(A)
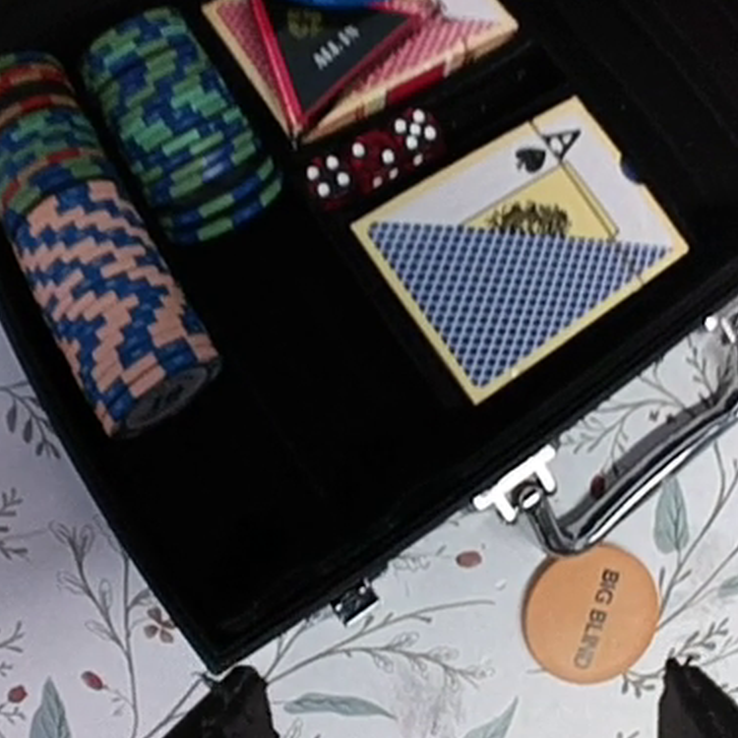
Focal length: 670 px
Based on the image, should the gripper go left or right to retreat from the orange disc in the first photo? left
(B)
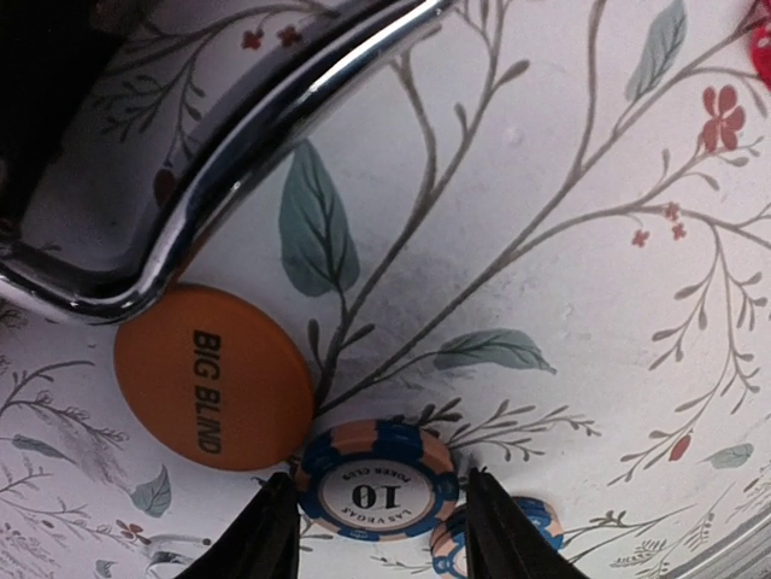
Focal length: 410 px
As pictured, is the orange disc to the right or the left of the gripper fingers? left
